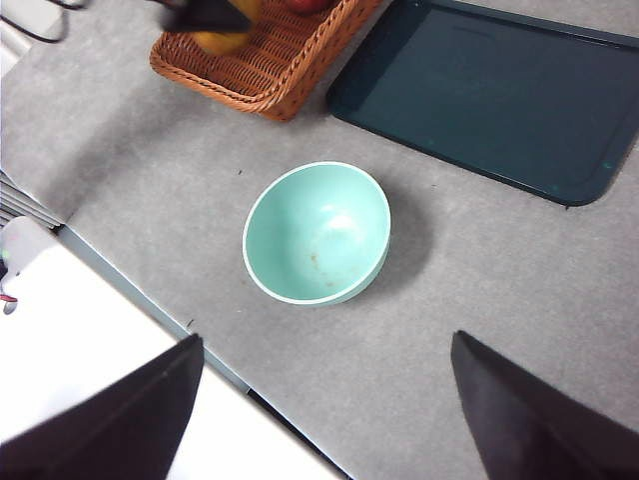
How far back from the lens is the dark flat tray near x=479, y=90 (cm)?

around 40.8 centimeters

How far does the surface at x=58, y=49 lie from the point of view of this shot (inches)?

around 26.5 inches

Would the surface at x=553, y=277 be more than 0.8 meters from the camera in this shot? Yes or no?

no

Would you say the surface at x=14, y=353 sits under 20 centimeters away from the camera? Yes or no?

no

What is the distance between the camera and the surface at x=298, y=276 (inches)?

around 15.1 inches

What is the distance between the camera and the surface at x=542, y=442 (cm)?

around 8.0 centimeters

